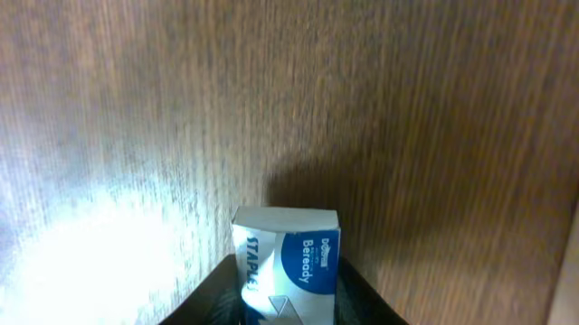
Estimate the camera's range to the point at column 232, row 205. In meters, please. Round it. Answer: about 0.10 m
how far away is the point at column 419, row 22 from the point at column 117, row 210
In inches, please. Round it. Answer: about 5 in
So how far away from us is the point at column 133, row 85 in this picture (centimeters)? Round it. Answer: about 10 cm
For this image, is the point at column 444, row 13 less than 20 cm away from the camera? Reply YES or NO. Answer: YES
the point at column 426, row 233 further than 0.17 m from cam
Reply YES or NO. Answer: NO
